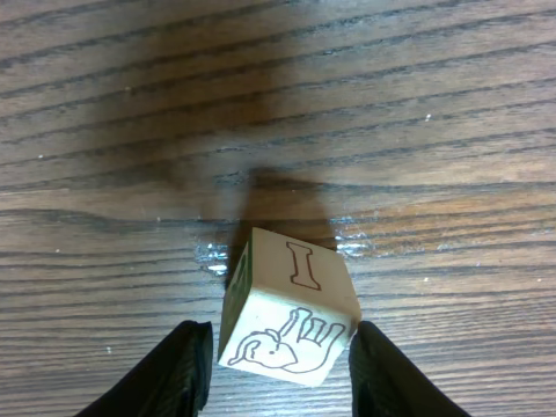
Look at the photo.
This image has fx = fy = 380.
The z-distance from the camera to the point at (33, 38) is 9cm.
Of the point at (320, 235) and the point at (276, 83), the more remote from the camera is the point at (320, 235).
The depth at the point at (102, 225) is 11cm.
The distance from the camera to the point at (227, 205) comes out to 11cm.
